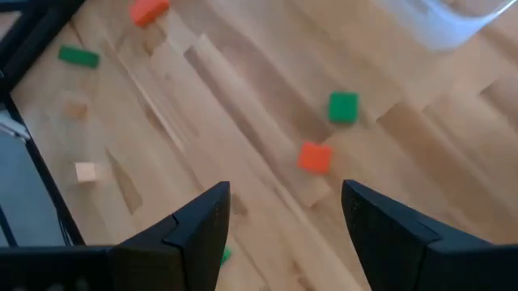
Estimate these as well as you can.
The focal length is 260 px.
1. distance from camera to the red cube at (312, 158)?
about 288 millimeters
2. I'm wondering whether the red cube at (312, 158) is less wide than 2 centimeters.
no
